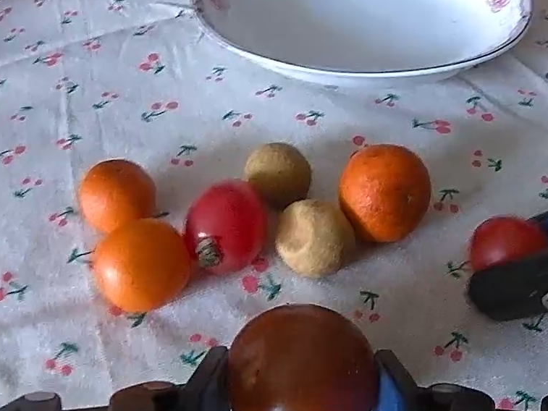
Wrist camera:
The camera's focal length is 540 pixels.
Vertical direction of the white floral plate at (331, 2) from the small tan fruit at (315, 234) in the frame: up
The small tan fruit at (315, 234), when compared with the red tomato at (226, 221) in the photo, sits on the right.
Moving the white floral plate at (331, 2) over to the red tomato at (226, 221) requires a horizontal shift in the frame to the left.
